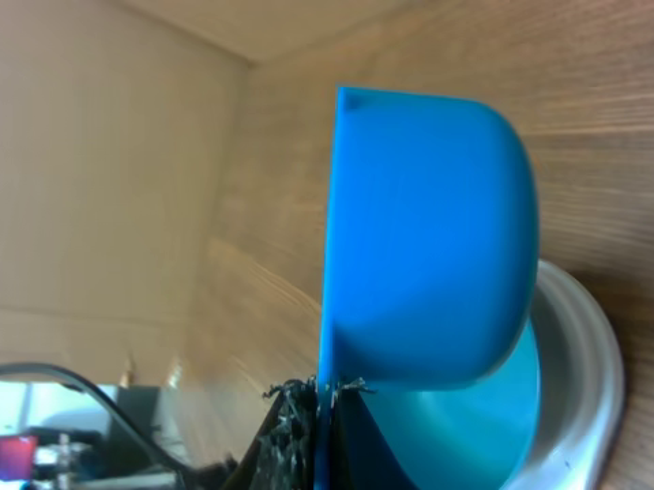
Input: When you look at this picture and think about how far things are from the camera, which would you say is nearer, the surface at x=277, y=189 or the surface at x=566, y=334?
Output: The surface at x=566, y=334
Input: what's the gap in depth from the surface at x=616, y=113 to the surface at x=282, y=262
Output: 376 mm
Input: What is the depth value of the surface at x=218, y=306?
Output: 873 mm
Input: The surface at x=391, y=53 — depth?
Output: 528 mm
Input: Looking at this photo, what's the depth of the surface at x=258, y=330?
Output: 701 mm
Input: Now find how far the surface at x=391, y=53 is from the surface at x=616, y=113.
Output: 299 mm
